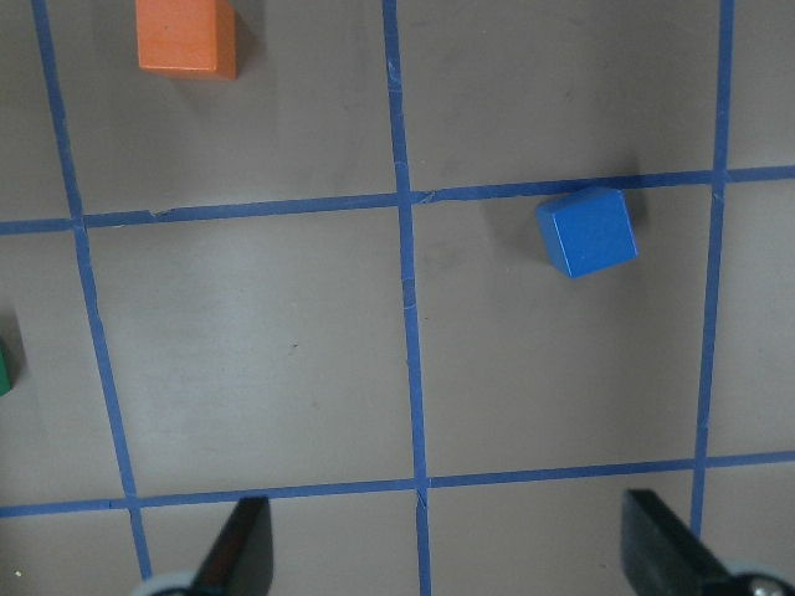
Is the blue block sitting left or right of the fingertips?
Right.
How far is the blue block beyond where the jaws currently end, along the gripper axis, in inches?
9.3 in.
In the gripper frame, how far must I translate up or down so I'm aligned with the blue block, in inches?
3.3 in up.
